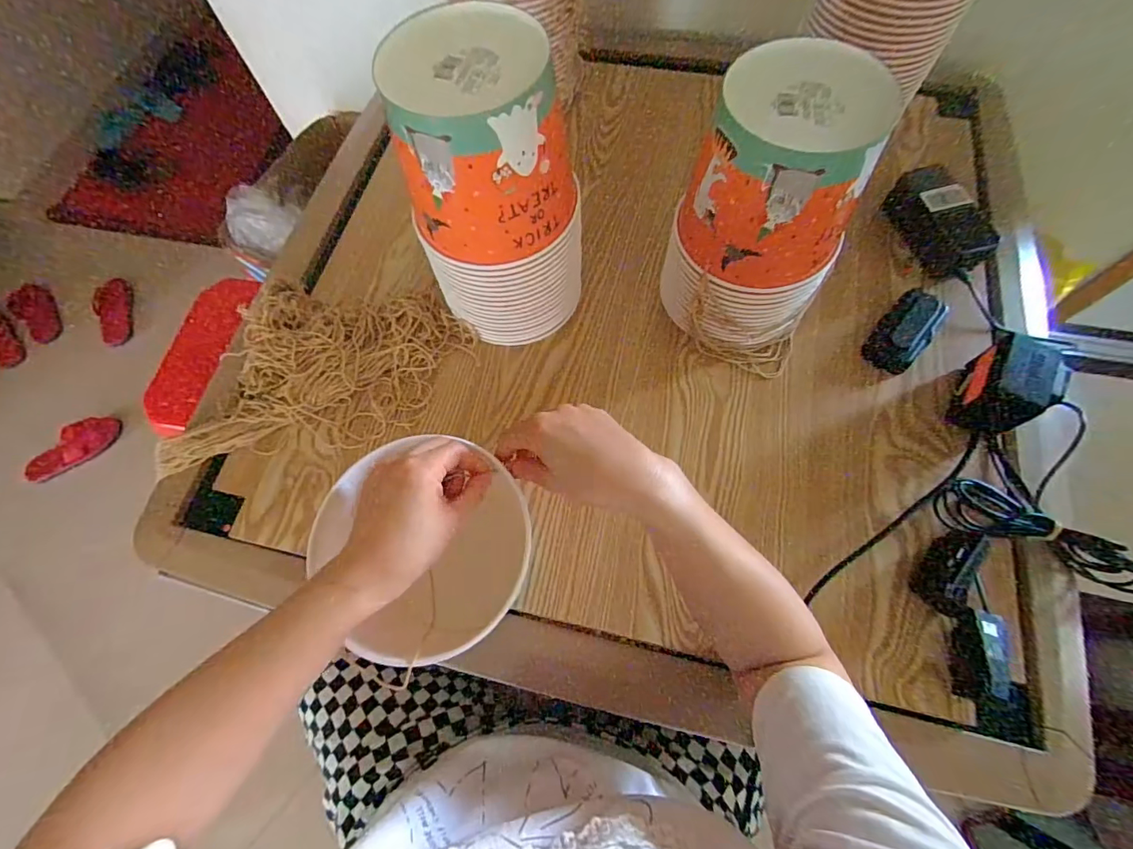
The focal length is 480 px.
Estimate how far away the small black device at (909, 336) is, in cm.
54.9
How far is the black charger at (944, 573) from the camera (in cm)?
43.1
